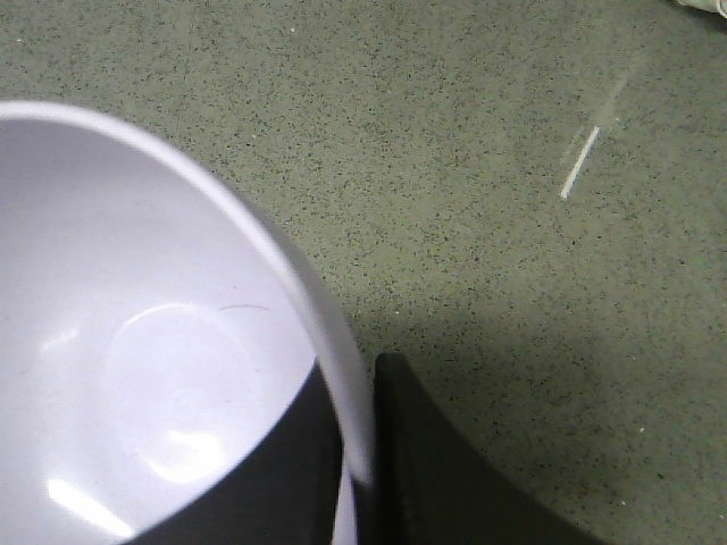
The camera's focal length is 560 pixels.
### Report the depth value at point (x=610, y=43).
Looks like 49.6 cm.

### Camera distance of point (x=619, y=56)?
It's 49.0 cm away.

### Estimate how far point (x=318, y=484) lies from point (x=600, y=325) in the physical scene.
Best guess: 36.1 cm.

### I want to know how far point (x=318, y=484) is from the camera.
Its depth is about 7.1 cm.

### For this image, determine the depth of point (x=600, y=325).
Approximately 39.0 cm.

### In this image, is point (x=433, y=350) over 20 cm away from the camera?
yes

